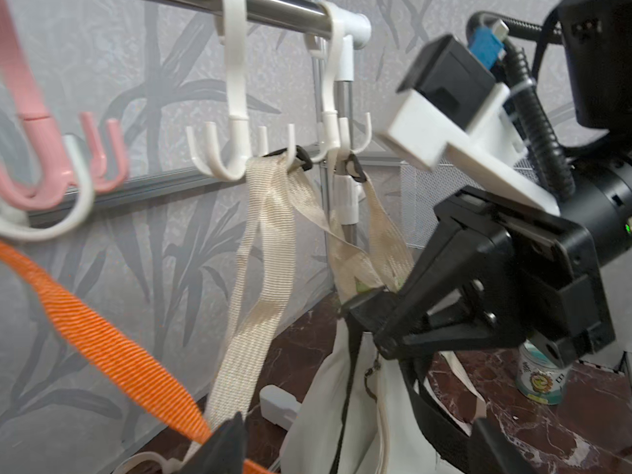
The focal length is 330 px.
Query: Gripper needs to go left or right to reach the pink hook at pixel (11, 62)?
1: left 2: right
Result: 1: left
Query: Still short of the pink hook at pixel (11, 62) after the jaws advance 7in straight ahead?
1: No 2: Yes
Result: 1: No
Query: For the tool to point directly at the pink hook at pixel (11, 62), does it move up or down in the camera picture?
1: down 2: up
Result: 2: up
